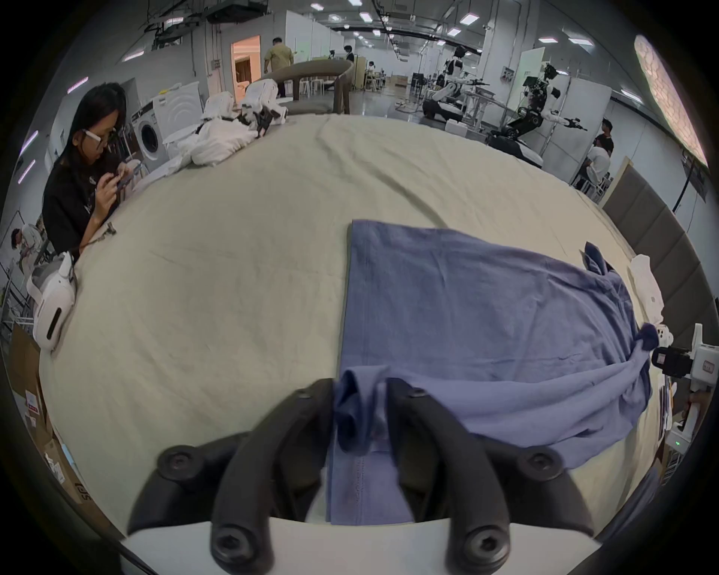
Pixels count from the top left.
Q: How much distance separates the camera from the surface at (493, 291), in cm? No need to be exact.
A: It's roughly 20 centimetres from the lens.
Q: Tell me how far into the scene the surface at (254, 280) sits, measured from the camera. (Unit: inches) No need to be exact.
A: I'd say 8 inches.
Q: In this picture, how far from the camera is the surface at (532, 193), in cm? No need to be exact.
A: The camera is 39 centimetres from the surface at (532, 193).
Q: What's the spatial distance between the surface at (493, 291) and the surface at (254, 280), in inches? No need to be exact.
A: Approximately 10 inches.
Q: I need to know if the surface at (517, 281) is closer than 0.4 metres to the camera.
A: yes
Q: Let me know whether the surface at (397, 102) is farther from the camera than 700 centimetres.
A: no
